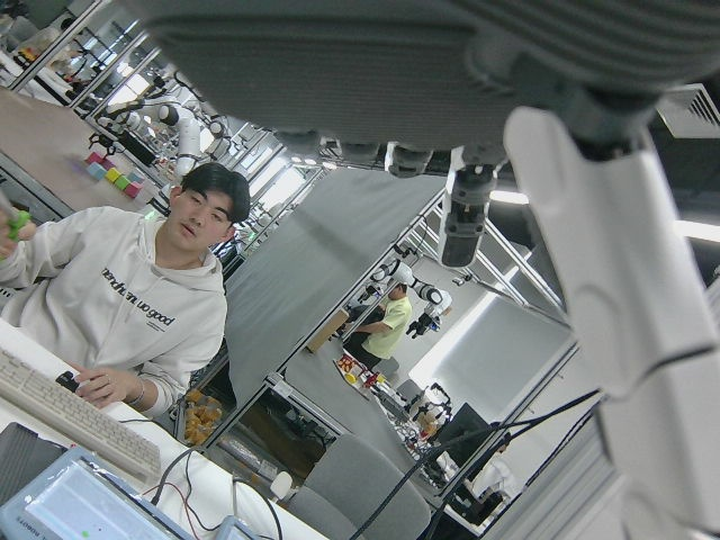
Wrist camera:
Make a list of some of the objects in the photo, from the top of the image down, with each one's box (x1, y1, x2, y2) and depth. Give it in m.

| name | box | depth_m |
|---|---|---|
| white keyboard | [0, 350, 161, 484] | 0.914 |
| blue tablet device | [0, 447, 192, 540] | 0.677 |

